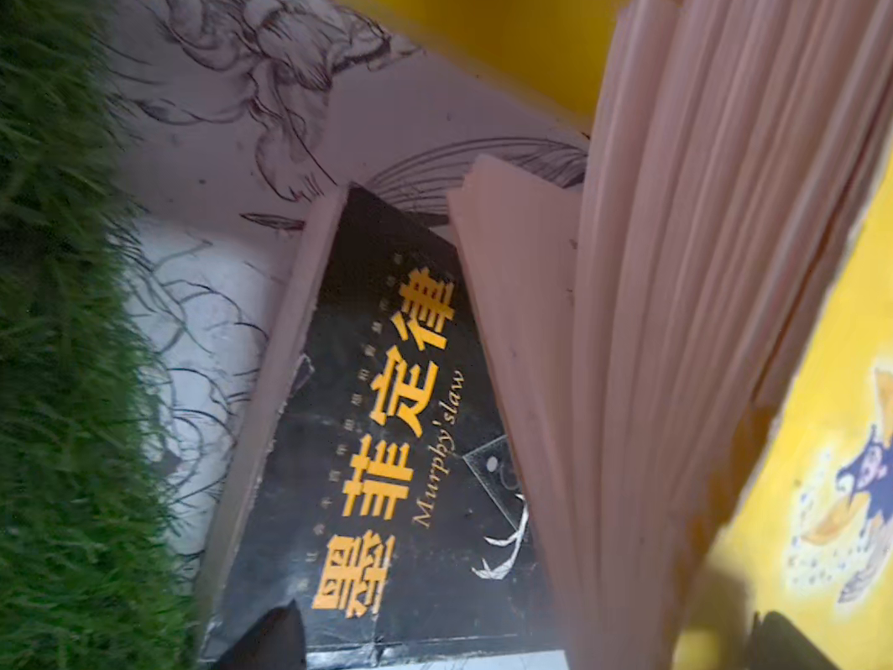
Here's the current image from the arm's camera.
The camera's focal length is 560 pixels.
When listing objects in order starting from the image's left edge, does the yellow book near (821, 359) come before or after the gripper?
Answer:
after
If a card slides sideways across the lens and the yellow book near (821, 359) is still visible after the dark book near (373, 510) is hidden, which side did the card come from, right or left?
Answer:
left
